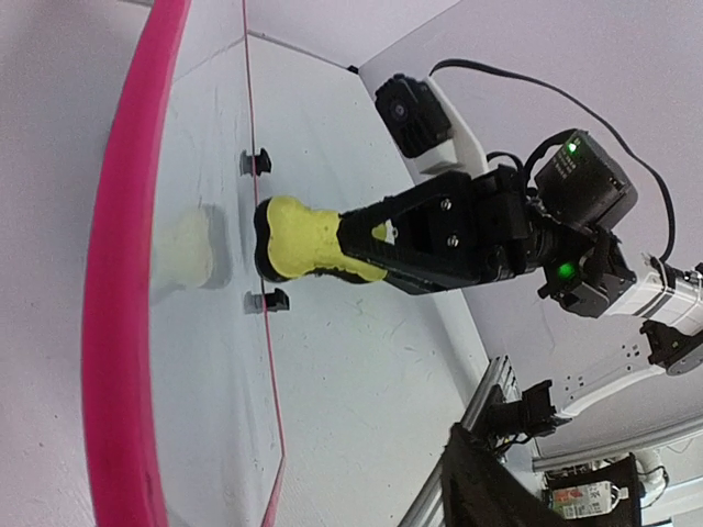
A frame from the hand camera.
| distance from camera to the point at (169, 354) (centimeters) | 26 |
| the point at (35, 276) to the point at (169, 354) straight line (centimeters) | 12 |
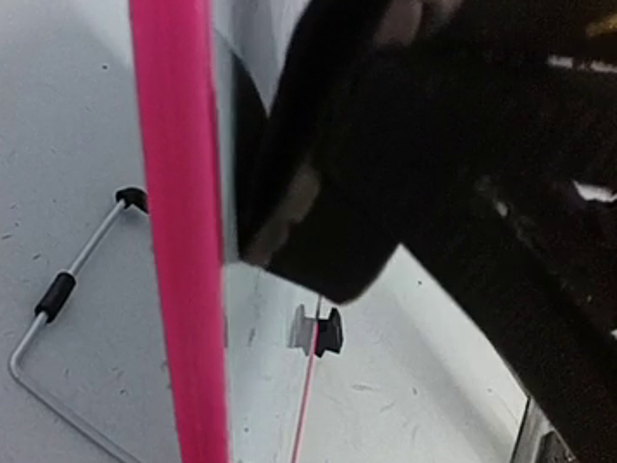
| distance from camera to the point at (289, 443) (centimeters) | 33 |
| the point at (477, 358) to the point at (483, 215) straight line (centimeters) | 59 |
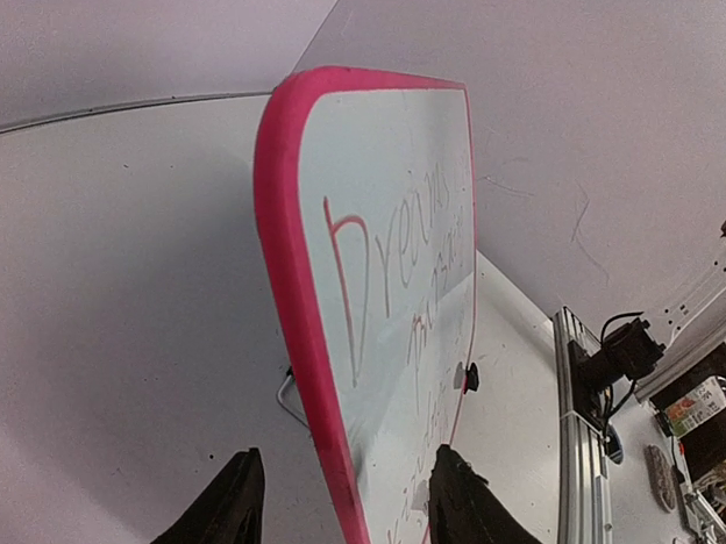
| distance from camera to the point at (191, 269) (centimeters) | 31 |
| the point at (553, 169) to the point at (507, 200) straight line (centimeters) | 11 |
